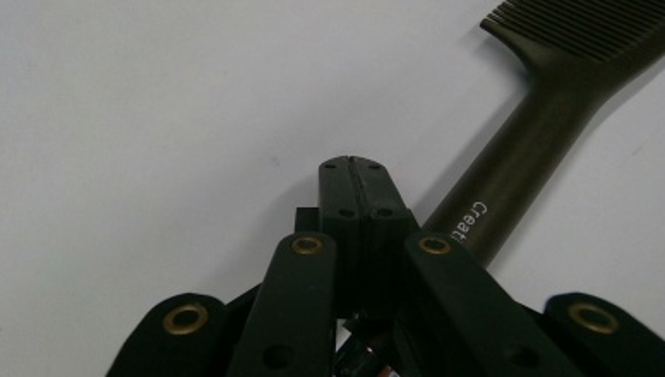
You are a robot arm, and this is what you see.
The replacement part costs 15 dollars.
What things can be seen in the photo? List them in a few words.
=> A dark comb, a black gripper, a white surface
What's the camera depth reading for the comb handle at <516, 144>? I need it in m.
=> 0.092
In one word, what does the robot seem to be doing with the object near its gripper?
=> Reaching
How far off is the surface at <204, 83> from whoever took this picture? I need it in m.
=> 0.124
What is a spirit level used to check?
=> A spirit level is used to check whether a surface is perfectly horizontal or vertical.
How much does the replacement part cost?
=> The replacement part costs 15 dollars.
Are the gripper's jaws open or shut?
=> The gripper's jaws are shut.
